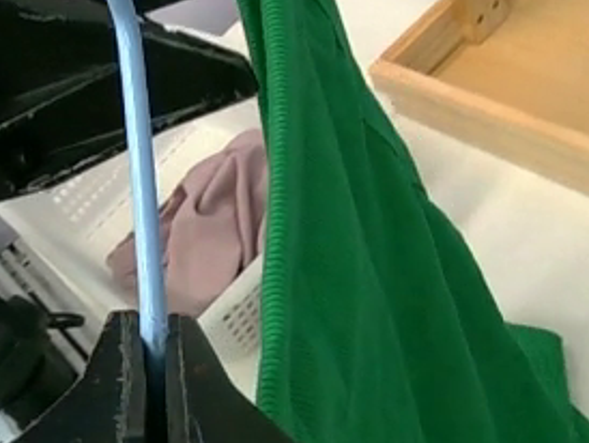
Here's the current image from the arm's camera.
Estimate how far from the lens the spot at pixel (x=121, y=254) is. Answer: Approx. 73.1 centimetres.
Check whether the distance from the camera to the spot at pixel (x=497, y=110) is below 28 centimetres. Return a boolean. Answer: False
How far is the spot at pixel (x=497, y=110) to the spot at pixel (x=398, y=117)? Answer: Approx. 13.1 centimetres.
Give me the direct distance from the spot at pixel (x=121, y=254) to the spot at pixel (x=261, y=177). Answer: Approx. 15.5 centimetres.
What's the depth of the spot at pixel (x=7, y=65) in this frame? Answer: Approx. 23.2 centimetres.
